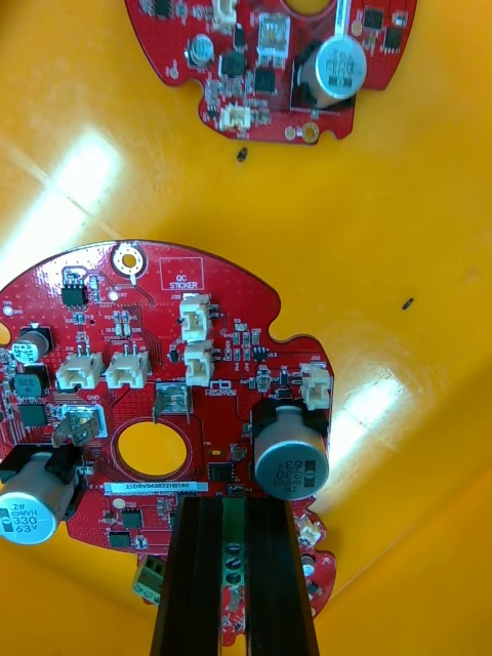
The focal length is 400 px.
### Give me the range from the camera to the round red circuit boards at (154, 378).
99 millimeters.

### Would the spot at pixel (323, 607) be more than 400 millimeters from the camera in this shot? (yes/no)
No.

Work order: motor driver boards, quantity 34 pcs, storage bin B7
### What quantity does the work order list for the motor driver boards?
34 pcs

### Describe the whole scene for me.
Several red circuit boards lie on a shiny yellow-orange surface that reflects bright light. The boards carry silver cylindrical capacitors, white connectors and small black chips. Dark gripper fingers reach in from the bottom edge, and a few small dark specks are scattered on the surface.

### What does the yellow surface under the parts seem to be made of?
Smooth, shiny plastic

### Depth estimate for the spot at pixel (66, 15), please.
122 millimeters.

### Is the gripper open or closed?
The gripper looks nearly closed, with just a narrow gap between its fingers.

### The spot at pixel (388, 262) or the spot at pixel (391, 469), which one's closer?
The spot at pixel (388, 262).

